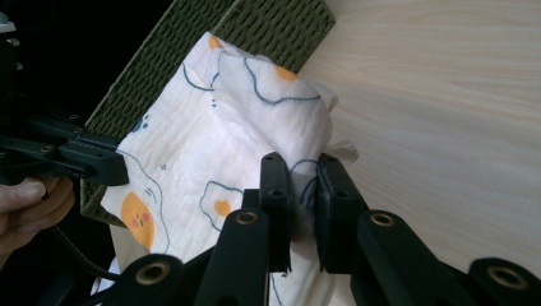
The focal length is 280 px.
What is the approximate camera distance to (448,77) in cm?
24.1

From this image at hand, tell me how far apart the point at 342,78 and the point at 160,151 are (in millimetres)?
232

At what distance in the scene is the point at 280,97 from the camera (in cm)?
10.8

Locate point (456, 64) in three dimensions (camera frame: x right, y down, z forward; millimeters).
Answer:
(164, -78, 243)

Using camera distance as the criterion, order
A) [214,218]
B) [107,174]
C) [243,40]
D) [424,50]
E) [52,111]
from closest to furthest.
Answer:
[214,218], [107,174], [52,111], [424,50], [243,40]

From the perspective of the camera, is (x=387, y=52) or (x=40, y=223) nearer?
(x=40, y=223)

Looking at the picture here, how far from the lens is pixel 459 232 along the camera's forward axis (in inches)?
7.36

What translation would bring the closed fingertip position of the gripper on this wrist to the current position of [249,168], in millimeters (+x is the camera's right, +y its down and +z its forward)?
(-18, 1, 14)

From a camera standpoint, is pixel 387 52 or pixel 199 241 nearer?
pixel 199 241

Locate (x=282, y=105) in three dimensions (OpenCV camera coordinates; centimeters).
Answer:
(0.5, -1.8, 10.7)

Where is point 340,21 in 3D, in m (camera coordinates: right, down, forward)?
(0.094, -0.177, 0.371)

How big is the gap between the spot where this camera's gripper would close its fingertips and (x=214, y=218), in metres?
0.051

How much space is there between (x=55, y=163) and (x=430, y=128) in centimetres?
27.8

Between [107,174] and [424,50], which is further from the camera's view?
[424,50]

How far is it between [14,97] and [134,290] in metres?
0.230

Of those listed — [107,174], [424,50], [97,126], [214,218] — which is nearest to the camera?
[214,218]

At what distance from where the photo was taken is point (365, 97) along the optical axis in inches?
11.33

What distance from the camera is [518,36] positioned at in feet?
0.724

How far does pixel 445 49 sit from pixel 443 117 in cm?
7.5

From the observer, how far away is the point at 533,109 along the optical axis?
19.3 centimetres

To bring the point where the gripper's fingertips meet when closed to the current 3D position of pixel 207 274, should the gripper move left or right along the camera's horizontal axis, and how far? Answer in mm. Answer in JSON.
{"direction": "left", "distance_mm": 21}

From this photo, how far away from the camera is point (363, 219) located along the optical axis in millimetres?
69

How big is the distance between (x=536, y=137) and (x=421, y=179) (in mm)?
75

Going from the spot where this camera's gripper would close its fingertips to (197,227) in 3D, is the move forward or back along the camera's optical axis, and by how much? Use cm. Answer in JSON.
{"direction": "forward", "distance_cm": 3.6}

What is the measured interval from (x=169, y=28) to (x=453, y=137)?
1.582 ft

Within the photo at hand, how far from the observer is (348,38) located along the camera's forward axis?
34.4 cm

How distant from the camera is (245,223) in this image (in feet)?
0.224
